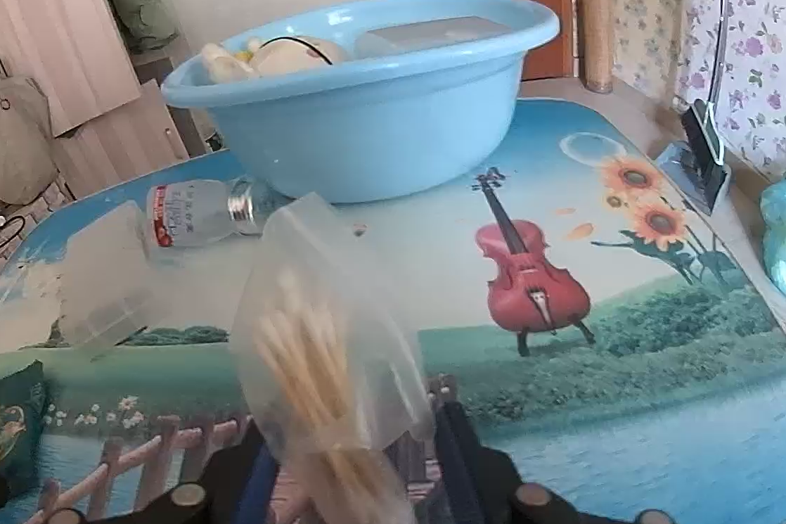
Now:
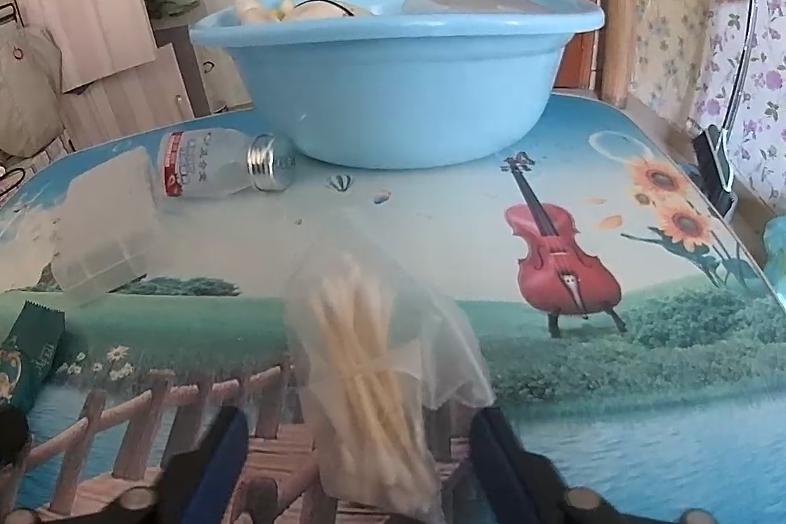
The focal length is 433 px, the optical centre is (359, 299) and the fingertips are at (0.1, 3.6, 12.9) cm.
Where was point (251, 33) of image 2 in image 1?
[213, 94]
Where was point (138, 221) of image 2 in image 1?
[134, 278]
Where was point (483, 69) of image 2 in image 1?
[443, 98]
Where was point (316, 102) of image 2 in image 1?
[288, 148]
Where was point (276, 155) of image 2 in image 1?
[255, 201]
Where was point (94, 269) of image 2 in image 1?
[99, 326]
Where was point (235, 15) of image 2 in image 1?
[203, 64]
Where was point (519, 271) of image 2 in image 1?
[489, 293]
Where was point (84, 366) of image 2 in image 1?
[99, 417]
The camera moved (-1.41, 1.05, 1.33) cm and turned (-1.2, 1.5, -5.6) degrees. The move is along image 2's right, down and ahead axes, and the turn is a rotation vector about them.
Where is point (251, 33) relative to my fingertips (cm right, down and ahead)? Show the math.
In image 1: (213, 94)
Lens distortion: too large to triangulate
Depth by eye ≈ 14.9 cm
Right of the camera ≈ -4.4 cm
Down from the camera ≈ -10.9 cm
Offset = (right, down, depth) - fingertips = (-4.4, -10.9, 14.9) - (0.1, 3.6, 12.9) = (-4.5, -14.5, 2.0) cm
Between the fingers? no
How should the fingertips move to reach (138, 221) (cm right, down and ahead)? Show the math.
In image 1: (134, 278)
Lens distortion: too large to triangulate
Depth by eye ≈ 17.5 cm
Right of the camera ≈ -10.0 cm
Down from the camera ≈ -3.5 cm
Offset = (right, down, depth) - fingertips = (-10.0, -3.5, 17.5) - (0.1, 3.6, 12.9) = (-10.1, -7.1, 4.6) cm
Between the fingers? no
